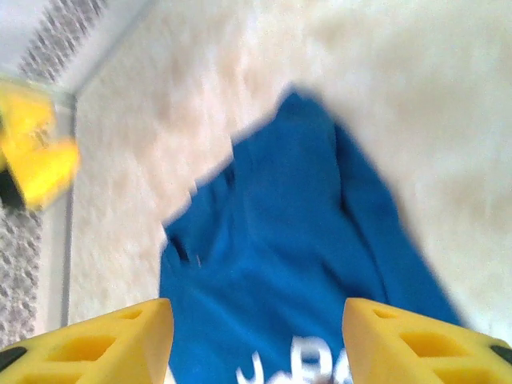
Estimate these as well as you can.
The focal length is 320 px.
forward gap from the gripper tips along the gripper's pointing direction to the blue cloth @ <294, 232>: 11.8 centimeters
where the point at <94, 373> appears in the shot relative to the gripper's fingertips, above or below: below
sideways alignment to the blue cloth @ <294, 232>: 2.6 centimeters to the right
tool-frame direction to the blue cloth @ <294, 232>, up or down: down
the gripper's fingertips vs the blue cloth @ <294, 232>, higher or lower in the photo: lower
